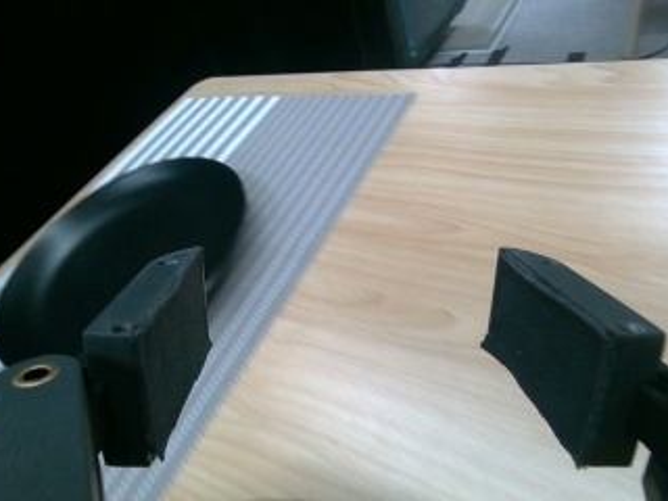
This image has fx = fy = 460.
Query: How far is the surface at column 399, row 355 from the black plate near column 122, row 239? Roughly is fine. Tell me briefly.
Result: Best guess: 266 mm.
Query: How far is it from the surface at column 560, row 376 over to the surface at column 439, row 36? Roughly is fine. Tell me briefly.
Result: Approximately 1873 mm.
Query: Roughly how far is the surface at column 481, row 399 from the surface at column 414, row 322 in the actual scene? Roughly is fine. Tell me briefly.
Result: Roughly 53 mm.
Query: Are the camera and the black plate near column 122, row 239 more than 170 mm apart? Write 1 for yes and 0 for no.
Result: 1
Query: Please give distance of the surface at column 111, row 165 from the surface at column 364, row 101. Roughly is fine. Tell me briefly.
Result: I get 289 mm.
